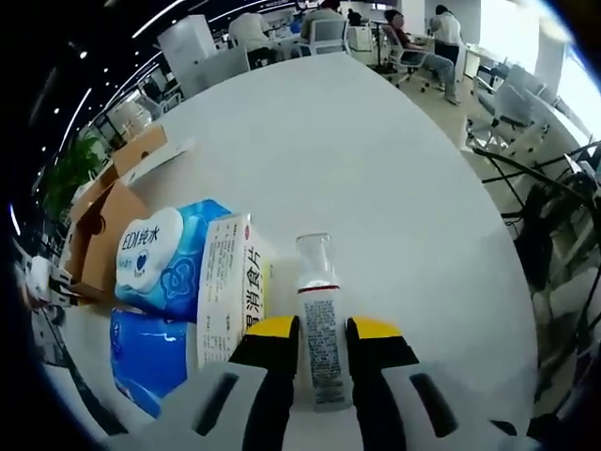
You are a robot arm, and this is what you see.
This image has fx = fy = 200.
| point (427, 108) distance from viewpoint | 58.1 inches |
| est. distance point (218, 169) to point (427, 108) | 83.6 inches |
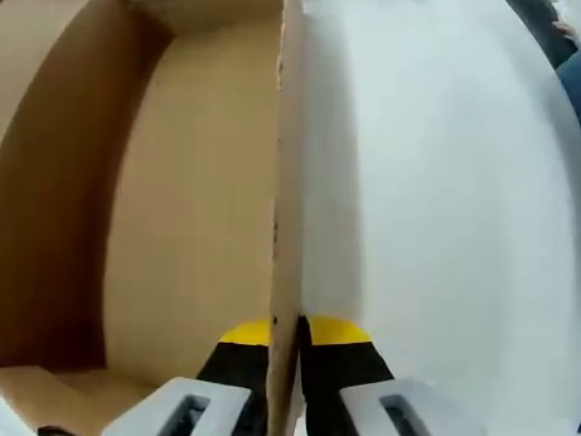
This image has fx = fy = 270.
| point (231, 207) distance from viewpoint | 5.7 inches |
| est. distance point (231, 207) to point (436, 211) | 4.5 inches |
